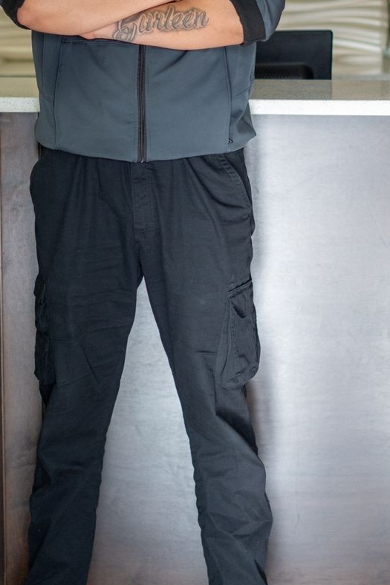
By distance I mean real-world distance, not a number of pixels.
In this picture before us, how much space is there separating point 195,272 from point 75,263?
22 centimetres

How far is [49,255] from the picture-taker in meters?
2.47

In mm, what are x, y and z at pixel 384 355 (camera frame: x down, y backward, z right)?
(125, -2763, 378)

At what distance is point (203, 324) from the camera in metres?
2.47

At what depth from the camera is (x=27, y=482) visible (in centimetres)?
276

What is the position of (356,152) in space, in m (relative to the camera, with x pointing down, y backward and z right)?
(-0.27, -2.65, 0.32)

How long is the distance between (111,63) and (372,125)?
557 millimetres

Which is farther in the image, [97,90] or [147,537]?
[147,537]

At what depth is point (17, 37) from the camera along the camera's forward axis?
4.09 metres

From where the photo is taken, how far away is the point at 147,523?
112 inches

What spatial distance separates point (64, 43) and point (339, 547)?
46.4 inches

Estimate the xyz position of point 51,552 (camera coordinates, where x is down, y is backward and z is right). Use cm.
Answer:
(48, -261, -27)

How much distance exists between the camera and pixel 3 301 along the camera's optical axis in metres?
2.68

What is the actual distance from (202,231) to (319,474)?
2.14ft

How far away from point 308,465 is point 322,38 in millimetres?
897

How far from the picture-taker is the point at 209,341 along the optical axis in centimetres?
248

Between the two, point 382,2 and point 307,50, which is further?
point 382,2

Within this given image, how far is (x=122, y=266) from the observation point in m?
2.47

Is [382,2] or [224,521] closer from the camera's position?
[224,521]

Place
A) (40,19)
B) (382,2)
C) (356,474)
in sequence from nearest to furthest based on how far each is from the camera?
(40,19) → (356,474) → (382,2)

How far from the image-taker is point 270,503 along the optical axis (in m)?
2.83

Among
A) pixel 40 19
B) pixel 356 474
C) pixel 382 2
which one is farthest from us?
pixel 382 2

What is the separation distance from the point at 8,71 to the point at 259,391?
1.70 meters
